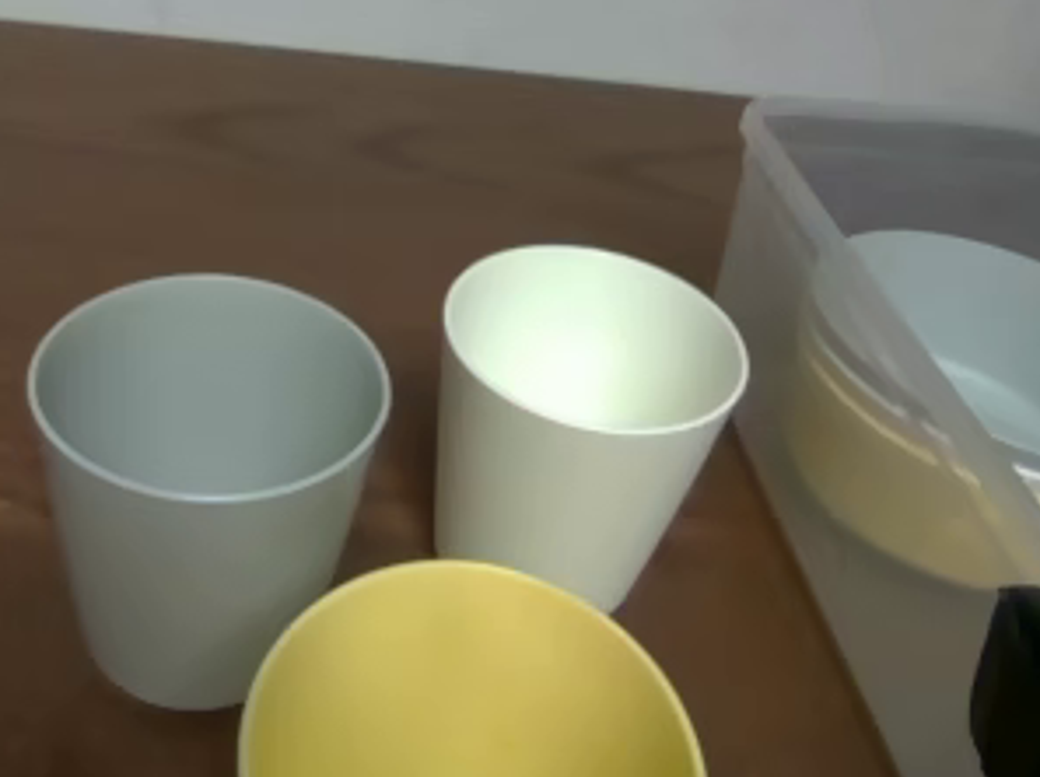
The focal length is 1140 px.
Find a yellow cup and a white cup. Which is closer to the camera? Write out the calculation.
Yellow cup: pixel (467, 743), depth ≈ 22.6 cm
White cup: pixel (593, 351), depth ≈ 32.1 cm
Depths: 22.6 < 32.1
Closer to the camera: yellow cup
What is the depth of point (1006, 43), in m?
0.612
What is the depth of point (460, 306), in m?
0.295
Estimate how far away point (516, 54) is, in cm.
60.7
